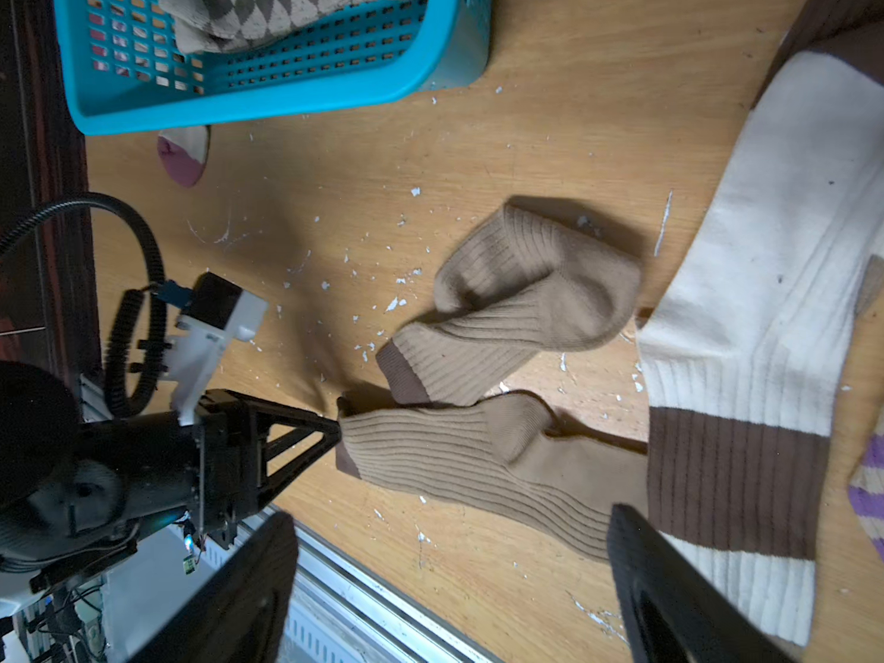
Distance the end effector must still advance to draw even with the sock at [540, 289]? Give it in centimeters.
Roughly 14.8 cm.
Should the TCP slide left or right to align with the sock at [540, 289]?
Confirmed: right.
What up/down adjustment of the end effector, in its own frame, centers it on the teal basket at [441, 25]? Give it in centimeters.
You'd move 10.9 cm up.
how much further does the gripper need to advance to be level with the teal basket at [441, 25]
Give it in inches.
About 4.7 in, forward only.
